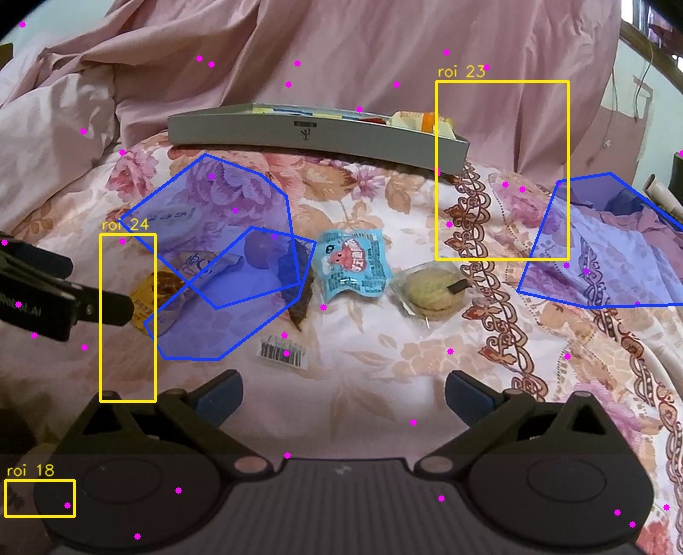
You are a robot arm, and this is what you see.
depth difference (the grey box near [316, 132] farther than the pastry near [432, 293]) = 5.7 cm.
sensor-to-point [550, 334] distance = 22.4 cm.
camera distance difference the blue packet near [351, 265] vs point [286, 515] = 20.6 cm.
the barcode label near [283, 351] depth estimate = 19.7 cm.
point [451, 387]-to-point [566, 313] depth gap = 12.4 cm.
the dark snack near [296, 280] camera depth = 22.5 cm.
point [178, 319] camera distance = 20.4 cm.
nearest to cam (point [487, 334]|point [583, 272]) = Point [487, 334].
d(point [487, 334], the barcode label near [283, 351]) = 15.0 cm.
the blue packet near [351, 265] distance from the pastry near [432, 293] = 6.7 cm.
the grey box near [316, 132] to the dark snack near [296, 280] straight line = 16.1 cm.
